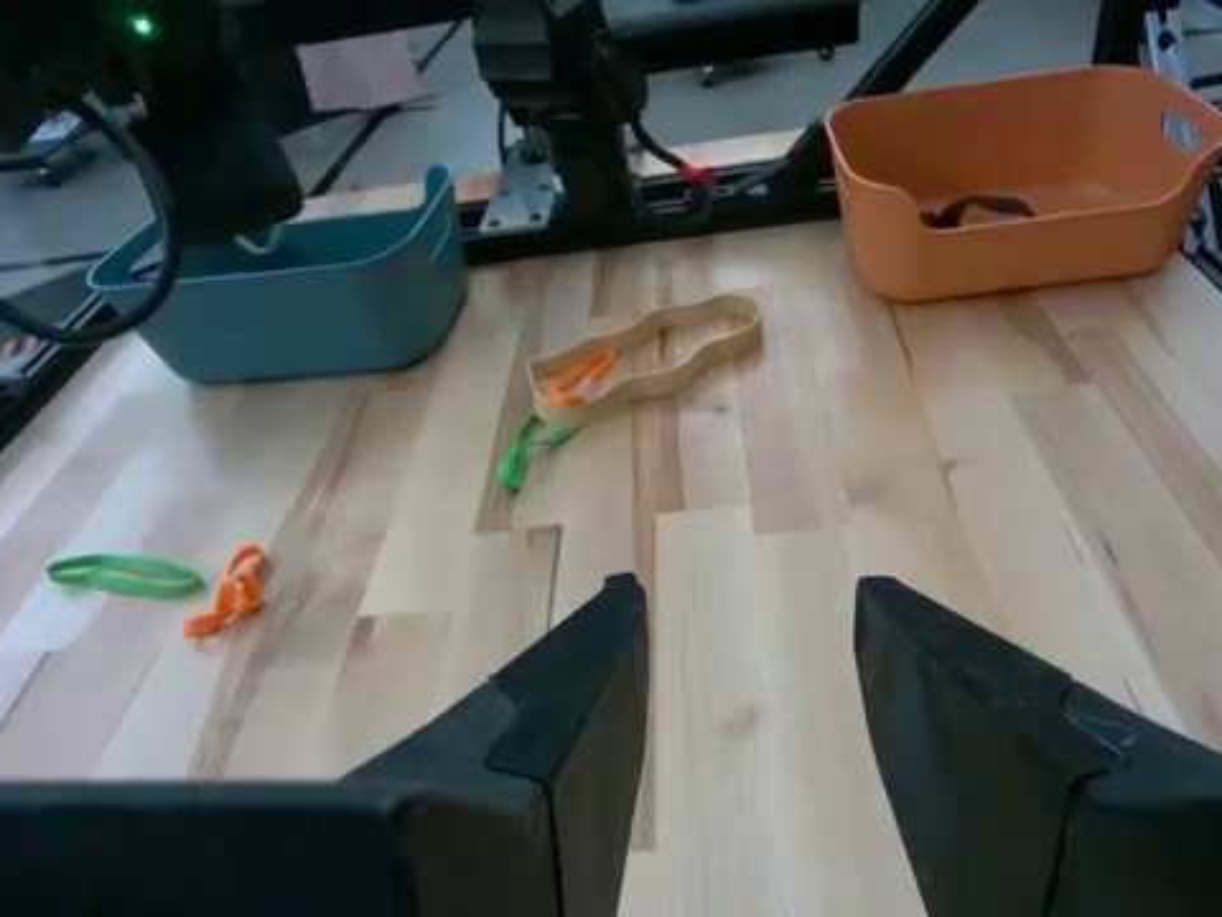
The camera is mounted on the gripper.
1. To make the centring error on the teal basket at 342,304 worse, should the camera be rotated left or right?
right
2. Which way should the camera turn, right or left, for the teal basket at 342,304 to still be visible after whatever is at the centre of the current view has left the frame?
left
